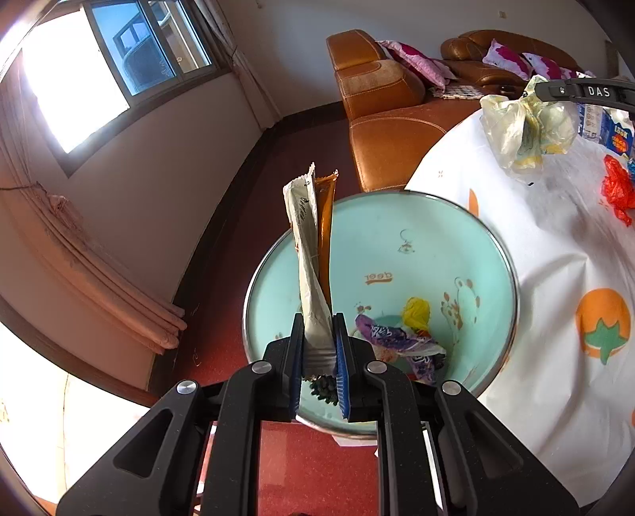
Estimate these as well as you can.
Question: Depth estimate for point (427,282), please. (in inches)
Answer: around 11.5 in

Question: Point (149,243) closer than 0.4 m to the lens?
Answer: nope

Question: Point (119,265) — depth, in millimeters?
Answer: around 640 mm

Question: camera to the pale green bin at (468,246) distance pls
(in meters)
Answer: around 0.200 m

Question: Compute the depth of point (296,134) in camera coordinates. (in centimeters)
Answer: around 219.9 cm

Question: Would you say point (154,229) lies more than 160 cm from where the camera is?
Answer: nope

